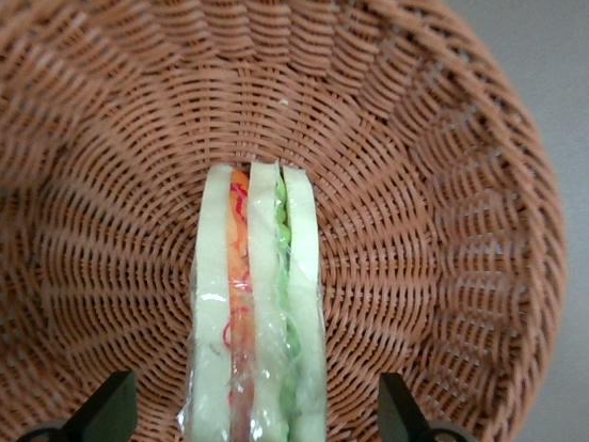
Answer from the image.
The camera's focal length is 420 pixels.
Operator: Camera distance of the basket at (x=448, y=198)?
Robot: 203mm.
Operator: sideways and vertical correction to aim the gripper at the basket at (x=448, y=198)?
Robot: Right 90mm, then up 69mm.
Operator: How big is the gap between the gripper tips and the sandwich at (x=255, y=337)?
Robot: 25mm.
